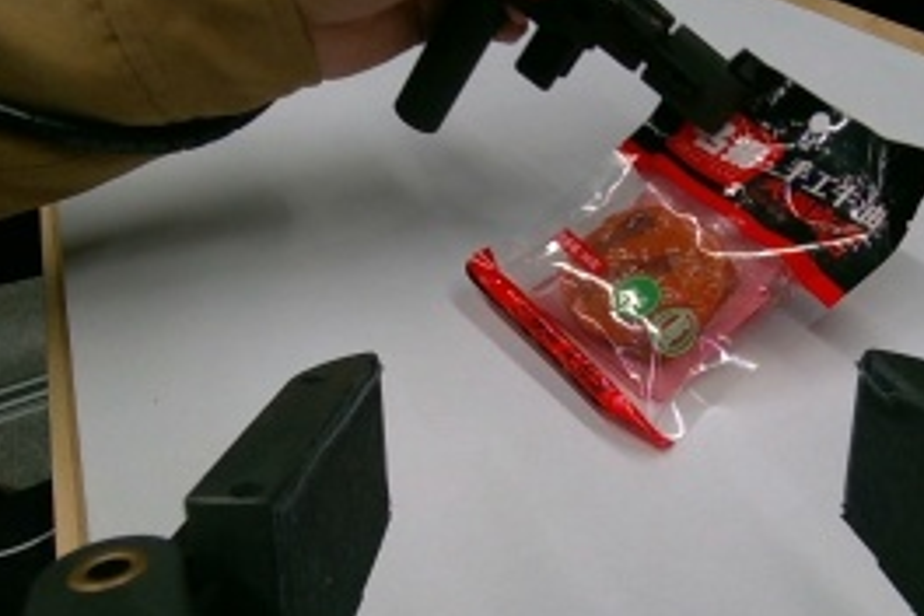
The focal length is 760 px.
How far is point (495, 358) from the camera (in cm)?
29.1
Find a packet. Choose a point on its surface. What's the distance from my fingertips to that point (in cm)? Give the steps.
Where the fingertips would meet: pixel (611, 394), depth ≈ 11.2 cm
Packet: pixel (747, 218), depth ≈ 29.7 cm
Forward = object depth − fingertip depth = 29.7 − 11.2 = 18.5 cm
Right of the fingertips ≈ 6.7 cm
Down from the fingertips ≈ -5.8 cm
Total distance = √(forward² + right² + down²) = √(18.5² + 6.7² + (-5.8)²) = 20.5 cm
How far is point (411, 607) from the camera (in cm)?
21.6
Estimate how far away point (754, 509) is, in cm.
23.6
